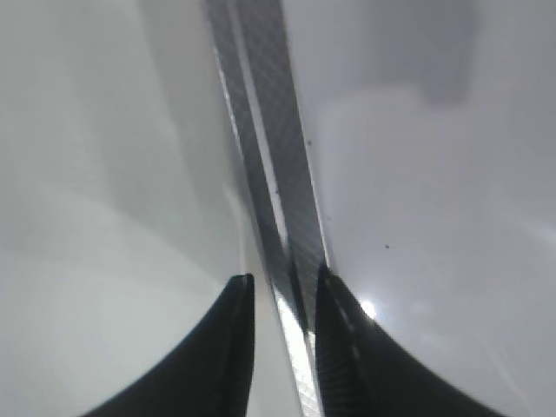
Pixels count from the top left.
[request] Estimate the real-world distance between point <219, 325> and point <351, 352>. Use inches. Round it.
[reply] 1
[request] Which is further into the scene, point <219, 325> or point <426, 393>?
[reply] point <219, 325>
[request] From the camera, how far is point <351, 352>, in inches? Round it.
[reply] 3
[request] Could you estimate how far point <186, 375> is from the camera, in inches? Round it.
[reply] 3
